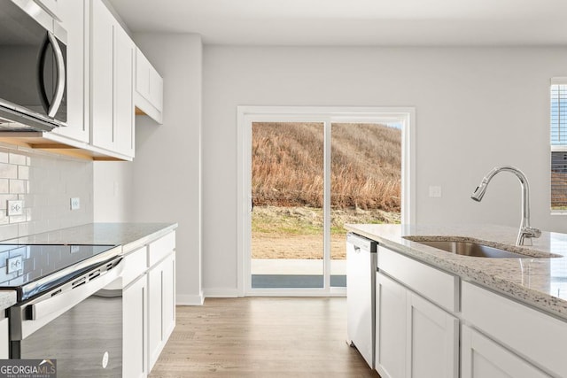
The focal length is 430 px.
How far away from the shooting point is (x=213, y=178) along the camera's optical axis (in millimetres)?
4504

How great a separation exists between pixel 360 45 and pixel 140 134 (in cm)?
245

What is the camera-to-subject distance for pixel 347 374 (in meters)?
2.64

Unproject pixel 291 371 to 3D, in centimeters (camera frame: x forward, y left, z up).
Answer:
(269, -5, -115)

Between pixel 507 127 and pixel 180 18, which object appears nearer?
pixel 180 18

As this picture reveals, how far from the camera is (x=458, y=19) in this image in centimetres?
389

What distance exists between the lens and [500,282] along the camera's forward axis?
1.21 metres

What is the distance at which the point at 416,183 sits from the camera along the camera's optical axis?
4.61 meters

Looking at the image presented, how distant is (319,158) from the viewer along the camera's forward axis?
465 cm

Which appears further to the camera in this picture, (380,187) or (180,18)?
(380,187)

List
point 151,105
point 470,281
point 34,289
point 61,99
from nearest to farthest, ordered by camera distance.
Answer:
point 34,289 → point 470,281 → point 61,99 → point 151,105

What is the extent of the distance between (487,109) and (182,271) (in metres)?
3.62

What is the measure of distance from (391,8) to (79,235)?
3.03 meters

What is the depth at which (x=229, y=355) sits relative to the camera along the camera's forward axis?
2941 mm

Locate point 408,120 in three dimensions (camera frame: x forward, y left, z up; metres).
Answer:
(4.62, -1.35, 0.73)

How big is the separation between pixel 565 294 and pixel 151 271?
2072 mm

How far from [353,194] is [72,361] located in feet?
12.1

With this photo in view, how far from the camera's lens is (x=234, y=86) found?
453 centimetres

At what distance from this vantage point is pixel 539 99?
4.61m

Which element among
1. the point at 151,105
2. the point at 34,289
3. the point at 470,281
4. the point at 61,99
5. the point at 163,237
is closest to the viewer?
the point at 34,289

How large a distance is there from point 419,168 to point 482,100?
39.5 inches

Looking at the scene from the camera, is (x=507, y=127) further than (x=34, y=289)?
Yes

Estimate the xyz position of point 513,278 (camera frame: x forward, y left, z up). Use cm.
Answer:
(121, -65, -25)
